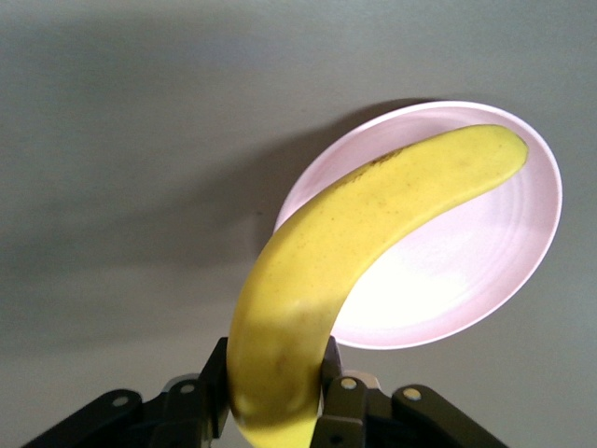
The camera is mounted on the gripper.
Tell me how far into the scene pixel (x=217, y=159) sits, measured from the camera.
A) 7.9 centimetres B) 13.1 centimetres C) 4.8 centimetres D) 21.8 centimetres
D
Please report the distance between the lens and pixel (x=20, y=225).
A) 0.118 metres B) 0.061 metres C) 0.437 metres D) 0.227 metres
D
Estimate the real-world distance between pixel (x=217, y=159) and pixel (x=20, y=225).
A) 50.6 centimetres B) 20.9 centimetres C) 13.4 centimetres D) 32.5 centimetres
C
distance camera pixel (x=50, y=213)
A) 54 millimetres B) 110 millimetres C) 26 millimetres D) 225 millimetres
D
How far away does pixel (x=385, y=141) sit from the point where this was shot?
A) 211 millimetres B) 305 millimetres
A
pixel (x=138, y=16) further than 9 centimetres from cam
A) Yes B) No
A
